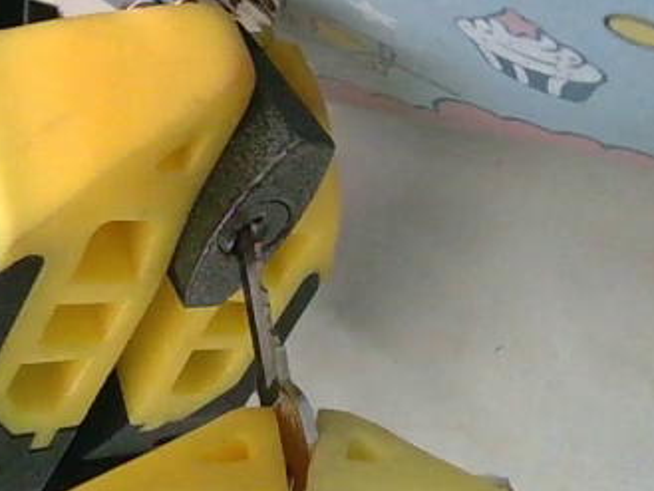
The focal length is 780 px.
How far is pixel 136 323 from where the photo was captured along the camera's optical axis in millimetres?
111

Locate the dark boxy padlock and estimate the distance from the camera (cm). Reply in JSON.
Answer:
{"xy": [267, 156], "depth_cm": 9.8}

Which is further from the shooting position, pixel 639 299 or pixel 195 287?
pixel 639 299

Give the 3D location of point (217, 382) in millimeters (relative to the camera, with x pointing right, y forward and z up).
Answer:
(-18, 132, -23)

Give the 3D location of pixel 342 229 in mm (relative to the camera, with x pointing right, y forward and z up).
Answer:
(4, 214, 5)

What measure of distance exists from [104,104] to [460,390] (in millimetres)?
109

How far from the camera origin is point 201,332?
0.120m

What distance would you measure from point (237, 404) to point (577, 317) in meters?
0.066

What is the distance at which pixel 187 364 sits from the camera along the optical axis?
0.416 feet

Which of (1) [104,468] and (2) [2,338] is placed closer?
(2) [2,338]

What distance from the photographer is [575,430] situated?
0.150 m

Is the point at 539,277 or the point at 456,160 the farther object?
the point at 456,160

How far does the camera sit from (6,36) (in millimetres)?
99

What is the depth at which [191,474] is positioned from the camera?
0.077 meters

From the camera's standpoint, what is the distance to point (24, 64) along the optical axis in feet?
0.320

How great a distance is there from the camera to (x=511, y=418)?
16.2 centimetres

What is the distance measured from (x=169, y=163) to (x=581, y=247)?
0.293 ft

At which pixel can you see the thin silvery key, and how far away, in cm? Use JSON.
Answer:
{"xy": [261, 305], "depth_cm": 10.4}

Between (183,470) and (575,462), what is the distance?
0.096 meters
